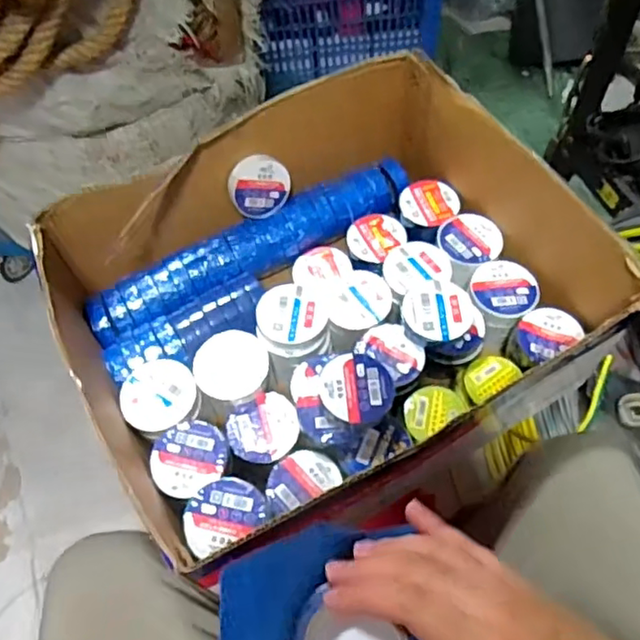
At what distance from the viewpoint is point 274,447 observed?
1.810 feet

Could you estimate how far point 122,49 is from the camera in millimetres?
804

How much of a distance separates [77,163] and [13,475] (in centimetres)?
57.7

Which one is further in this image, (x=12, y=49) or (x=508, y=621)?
(x=12, y=49)

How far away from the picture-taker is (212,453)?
53.7 cm

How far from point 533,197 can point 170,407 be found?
0.39 metres

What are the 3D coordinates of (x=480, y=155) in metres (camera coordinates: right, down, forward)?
(0.162, -0.167, 0.625)

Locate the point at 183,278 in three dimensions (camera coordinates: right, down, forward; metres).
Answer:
(-0.145, -0.045, 0.658)

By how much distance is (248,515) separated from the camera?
0.49 m

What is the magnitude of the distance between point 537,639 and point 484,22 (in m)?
1.58

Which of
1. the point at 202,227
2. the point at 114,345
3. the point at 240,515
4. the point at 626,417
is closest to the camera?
the point at 240,515

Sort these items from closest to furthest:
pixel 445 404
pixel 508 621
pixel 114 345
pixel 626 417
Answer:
pixel 508 621 < pixel 445 404 < pixel 114 345 < pixel 626 417

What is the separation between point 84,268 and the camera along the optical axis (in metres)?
0.59

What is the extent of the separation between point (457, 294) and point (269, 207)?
0.747 ft

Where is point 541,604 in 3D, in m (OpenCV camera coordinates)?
(0.105, 0.135, 0.292)

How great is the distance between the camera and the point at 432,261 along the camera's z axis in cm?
63.7

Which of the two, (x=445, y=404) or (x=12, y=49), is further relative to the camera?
(x=12, y=49)

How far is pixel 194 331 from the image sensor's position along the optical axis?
624 mm

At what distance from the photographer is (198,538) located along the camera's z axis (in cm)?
48.2

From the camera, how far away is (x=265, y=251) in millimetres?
677

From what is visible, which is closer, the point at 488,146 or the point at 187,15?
the point at 488,146

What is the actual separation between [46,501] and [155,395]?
0.66 metres

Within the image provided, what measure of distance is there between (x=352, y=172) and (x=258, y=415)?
0.30 m
